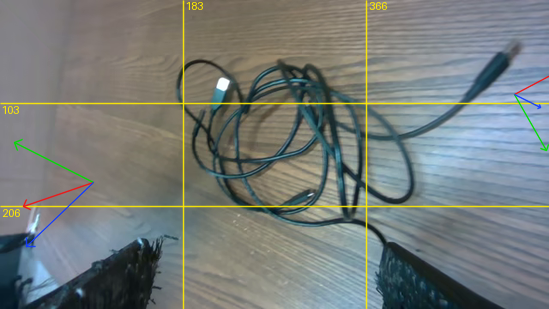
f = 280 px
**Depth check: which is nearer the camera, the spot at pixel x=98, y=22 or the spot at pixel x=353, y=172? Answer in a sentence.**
Looking at the spot at pixel x=98, y=22 and the spot at pixel x=353, y=172, what sits nearer the lens is the spot at pixel x=353, y=172.

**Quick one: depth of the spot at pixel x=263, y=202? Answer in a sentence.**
From the viewpoint of this photo, the spot at pixel x=263, y=202 is 33cm away.

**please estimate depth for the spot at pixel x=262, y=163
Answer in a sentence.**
The estimated depth of the spot at pixel x=262, y=163 from the camera is 34cm.

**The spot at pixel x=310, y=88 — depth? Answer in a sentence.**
The spot at pixel x=310, y=88 appears at a camera distance of 29cm.

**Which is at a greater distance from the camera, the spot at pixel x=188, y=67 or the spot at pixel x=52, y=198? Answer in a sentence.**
Given the spot at pixel x=188, y=67 and the spot at pixel x=52, y=198, the farther one from the lens is the spot at pixel x=52, y=198.

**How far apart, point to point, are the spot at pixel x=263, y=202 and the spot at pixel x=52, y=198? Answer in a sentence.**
The 3D distance between the spot at pixel x=263, y=202 and the spot at pixel x=52, y=198 comes to 68cm.

